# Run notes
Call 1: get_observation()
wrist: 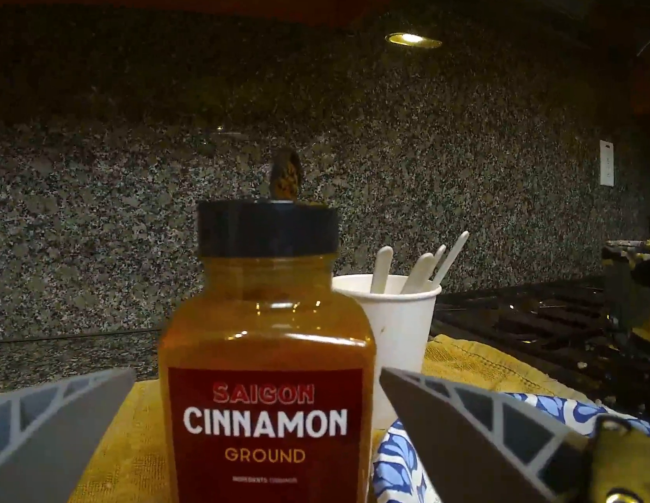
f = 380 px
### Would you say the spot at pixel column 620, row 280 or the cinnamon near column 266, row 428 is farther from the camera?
the spot at pixel column 620, row 280

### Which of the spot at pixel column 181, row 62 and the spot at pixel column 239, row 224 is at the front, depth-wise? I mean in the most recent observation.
the spot at pixel column 239, row 224

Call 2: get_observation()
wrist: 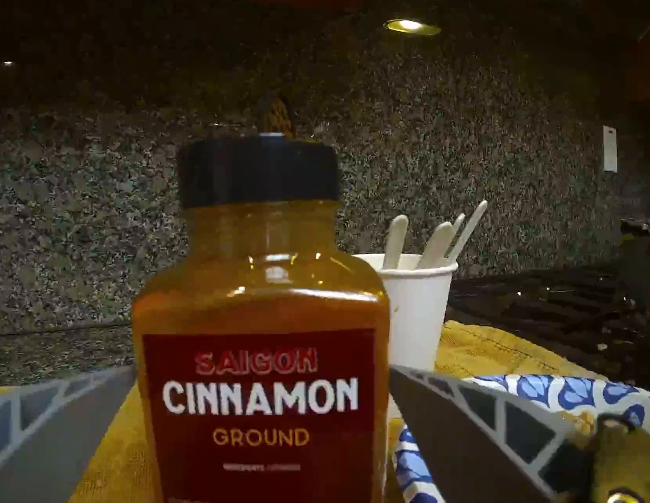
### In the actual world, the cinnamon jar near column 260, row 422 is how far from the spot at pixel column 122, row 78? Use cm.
roughly 50.3 cm

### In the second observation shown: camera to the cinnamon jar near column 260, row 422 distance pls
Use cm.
roughly 9.5 cm

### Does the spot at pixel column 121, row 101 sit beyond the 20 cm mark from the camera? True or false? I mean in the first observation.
true

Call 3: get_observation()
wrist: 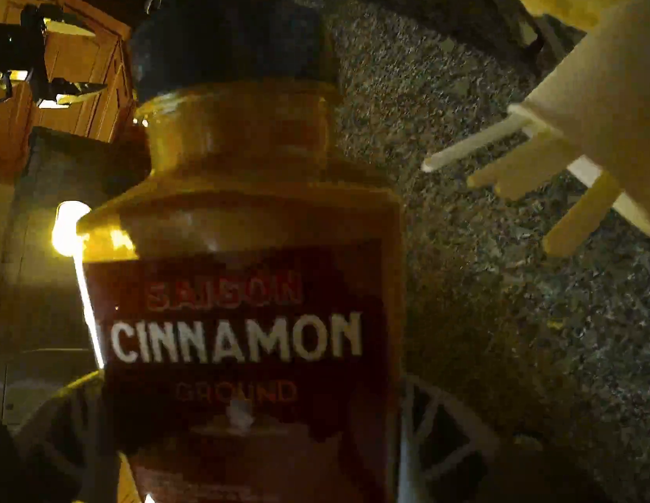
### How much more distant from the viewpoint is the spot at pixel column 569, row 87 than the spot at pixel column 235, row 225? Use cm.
roughly 7.1 cm

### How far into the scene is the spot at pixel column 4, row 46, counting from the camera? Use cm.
roughly 35.8 cm

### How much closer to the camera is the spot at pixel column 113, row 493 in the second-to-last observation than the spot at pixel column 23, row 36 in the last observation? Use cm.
21.4 cm

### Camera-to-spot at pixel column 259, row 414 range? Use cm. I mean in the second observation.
roughly 9.5 cm

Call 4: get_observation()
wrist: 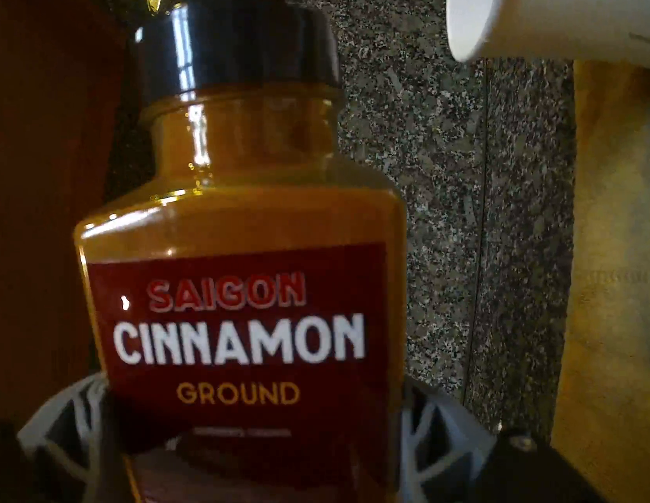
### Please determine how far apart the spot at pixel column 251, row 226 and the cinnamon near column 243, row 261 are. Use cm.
roughly 0.7 cm

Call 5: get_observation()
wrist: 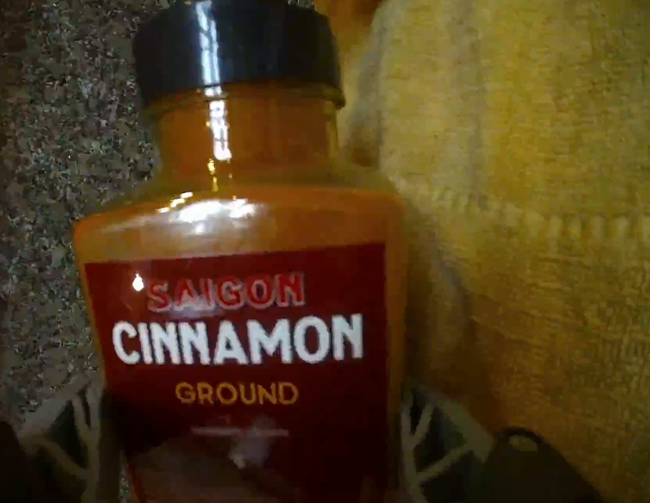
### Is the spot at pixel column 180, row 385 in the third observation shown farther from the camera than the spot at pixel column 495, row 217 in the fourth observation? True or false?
false

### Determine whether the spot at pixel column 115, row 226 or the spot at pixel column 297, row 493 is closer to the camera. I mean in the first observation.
the spot at pixel column 297, row 493

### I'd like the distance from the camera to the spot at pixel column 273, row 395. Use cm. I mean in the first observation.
roughly 11.6 cm

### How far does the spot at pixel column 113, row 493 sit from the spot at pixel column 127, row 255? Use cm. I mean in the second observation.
roughly 35.8 cm

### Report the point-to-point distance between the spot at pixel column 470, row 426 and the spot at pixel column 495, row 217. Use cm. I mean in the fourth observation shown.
roughly 34.8 cm

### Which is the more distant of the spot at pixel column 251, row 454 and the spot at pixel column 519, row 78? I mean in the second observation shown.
the spot at pixel column 519, row 78

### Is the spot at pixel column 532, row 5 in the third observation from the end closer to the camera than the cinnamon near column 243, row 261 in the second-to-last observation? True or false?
false

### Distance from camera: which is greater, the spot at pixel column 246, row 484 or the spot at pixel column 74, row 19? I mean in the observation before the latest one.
the spot at pixel column 74, row 19

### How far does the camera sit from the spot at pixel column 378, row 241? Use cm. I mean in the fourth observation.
roughly 8.0 cm

